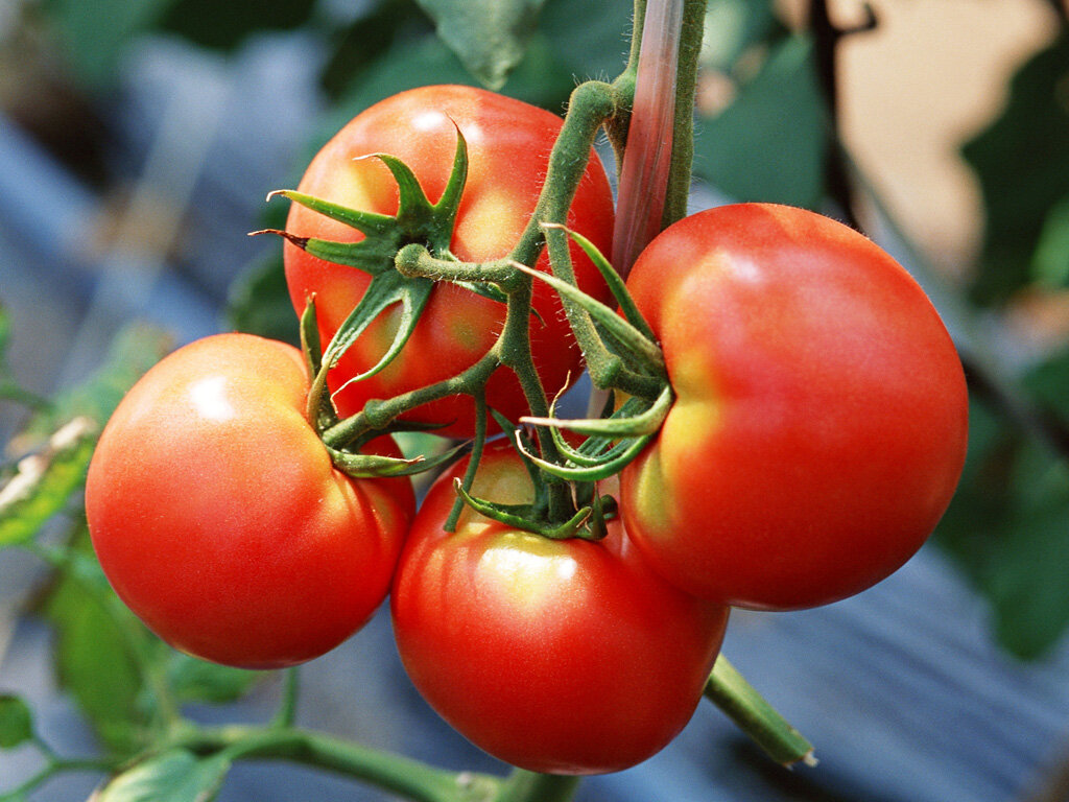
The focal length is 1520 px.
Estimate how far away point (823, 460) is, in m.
0.273
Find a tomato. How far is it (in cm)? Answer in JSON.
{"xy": [791, 408], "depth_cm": 27.3}
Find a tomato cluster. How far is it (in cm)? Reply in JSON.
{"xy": [491, 587], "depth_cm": 31.4}
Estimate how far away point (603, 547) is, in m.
0.317
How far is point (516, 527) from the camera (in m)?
0.322
